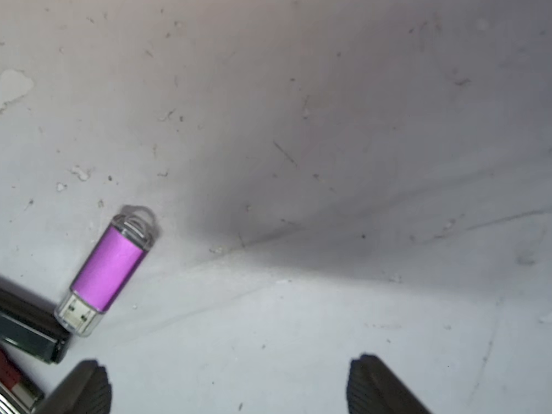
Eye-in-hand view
(1) how far away is the spot at pixel (x=442, y=234) from the camera in this shot
Report lengths in meters. Roughly is fine.
Solution: 0.14
(2) I'd like the distance from the camera to the spot at pixel (x=352, y=147). Report lengths in meters. Roughly is fine.
Solution: 0.13
(3) From where this photo was taken, how far away is the spot at pixel (x=507, y=164)? Report lengths in meters. Roughly is fine.
Solution: 0.13
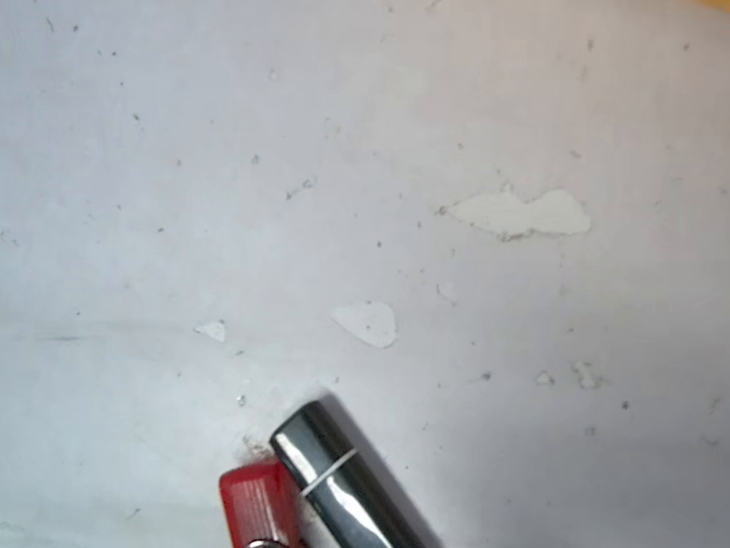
(4) how far away is the spot at pixel (x=262, y=133) from the camera in this shot
Report lengths in meters. Roughly is fine.
Solution: 0.17
(5) I'd like the distance from the camera to the spot at pixel (x=206, y=15). Report lengths in meters. Roughly is fine.
Solution: 0.18
(6) From where this photo was taken, how far away is the spot at pixel (x=481, y=249)? Report lengths in meters. Roughly is fine.
Solution: 0.15
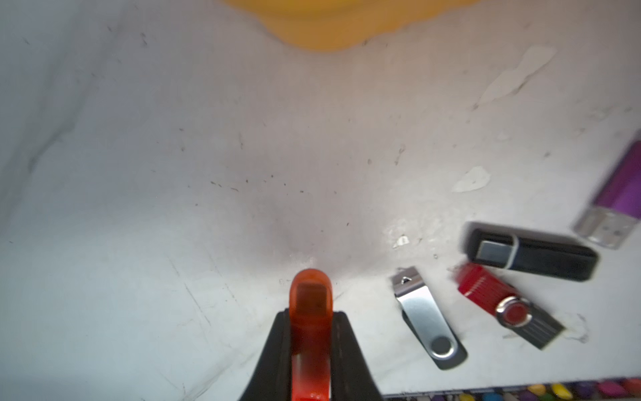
(7) how far away is the spot at pixel (x=479, y=62) from the camera in this shot
Report lengths in meters. Roughly is fine.
Solution: 0.10
(8) I'd like the distance from the camera to the spot at pixel (x=283, y=314). Report lengths in meters. Roughly is fine.
Solution: 0.10
(9) From where this photo was taken, how far away is the spot at pixel (x=208, y=138)? Report lengths in meters. Roughly is fine.
Solution: 0.13
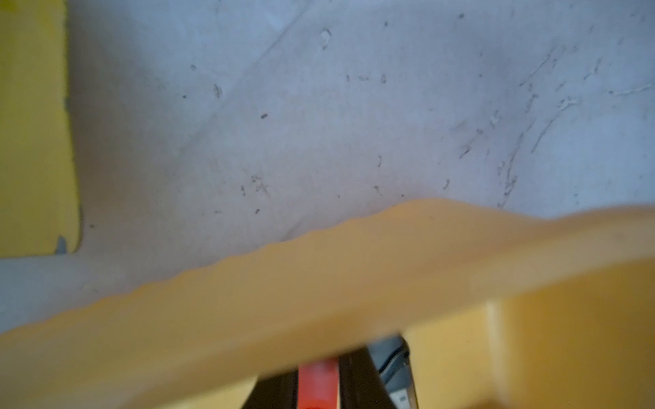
(10) how far away is the spot at pixel (x=368, y=126) from the camera in this shot
Report lengths in meters. Roughly is fine.
Solution: 0.09
(11) I'd like the distance from the camera to the spot at pixel (x=281, y=325). Report lengths in meters. Roughly is fine.
Solution: 0.08
(12) From where this photo was taken, how far away is the spot at pixel (x=521, y=55)? Report lengths in meters. Roughly is fine.
Solution: 0.09
